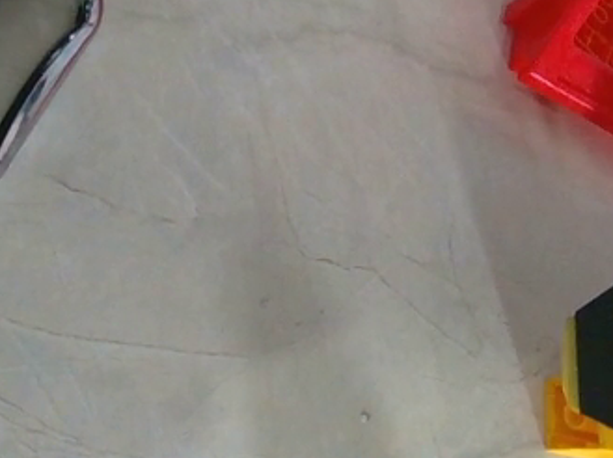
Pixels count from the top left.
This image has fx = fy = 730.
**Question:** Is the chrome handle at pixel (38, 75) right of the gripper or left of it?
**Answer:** Left.

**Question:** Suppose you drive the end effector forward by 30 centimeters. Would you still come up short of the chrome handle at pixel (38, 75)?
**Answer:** No.

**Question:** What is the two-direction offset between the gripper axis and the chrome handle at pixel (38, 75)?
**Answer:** Left by 9.0 centimeters, down by 2.3 centimeters.

